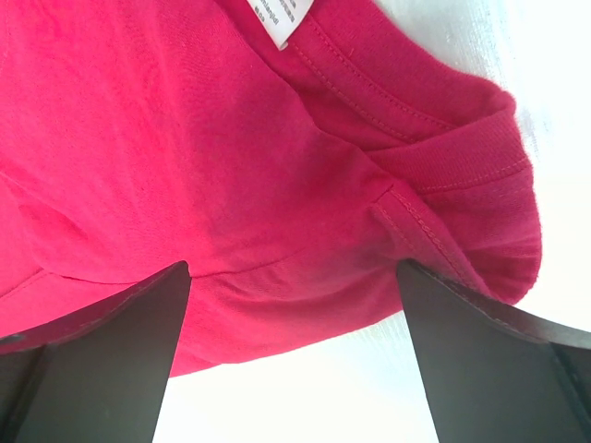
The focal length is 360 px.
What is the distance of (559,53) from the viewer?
10.1 centimetres

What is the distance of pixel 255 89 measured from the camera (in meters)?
0.13

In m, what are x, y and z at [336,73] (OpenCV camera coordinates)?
(0.013, -0.052, 0.121)

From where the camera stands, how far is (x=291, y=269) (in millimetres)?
158

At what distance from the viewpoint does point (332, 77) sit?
0.399 ft

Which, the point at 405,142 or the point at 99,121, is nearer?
the point at 405,142

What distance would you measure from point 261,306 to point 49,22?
6.13 inches

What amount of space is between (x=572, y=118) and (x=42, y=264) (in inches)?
10.80

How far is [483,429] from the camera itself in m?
0.09

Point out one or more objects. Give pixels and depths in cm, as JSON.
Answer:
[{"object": "ribbed collar", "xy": [463, 166], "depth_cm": 12.0}, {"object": "white neck label", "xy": [282, 17], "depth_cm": 11.6}]

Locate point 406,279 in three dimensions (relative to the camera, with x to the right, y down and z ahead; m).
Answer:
(0.043, 0.021, 0.141)

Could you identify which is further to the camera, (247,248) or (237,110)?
(247,248)

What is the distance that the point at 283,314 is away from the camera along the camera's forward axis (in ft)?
0.58

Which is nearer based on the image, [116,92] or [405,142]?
[405,142]

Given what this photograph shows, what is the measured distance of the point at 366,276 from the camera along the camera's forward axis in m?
0.15

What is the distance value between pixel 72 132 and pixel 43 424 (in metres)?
0.15

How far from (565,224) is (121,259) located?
205mm

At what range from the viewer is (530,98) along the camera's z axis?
4.24 inches
